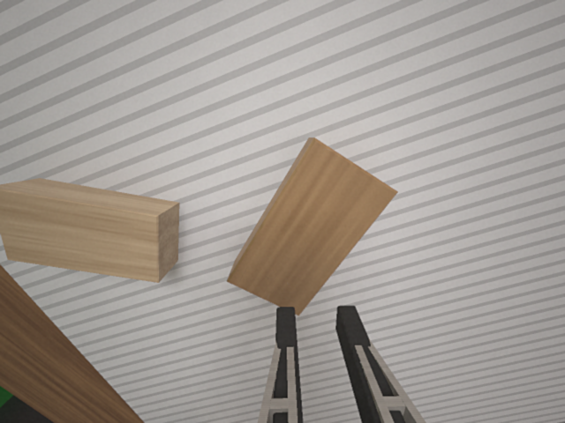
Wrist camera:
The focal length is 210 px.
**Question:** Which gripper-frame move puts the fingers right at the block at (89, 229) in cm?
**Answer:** 9.9 cm to the left, then 2.1 cm up, then 2.9 cm forward

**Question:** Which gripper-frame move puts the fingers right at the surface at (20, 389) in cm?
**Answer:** 21.9 cm to the left, then 12.8 cm down, then 5.3 cm forward

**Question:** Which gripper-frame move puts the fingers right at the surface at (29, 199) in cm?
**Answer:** 12.1 cm to the left, then 3.5 cm up, then 3.0 cm forward

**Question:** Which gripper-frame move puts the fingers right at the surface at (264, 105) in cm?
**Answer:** 2.0 cm to the left, then 7.4 cm up, then 5.1 cm forward

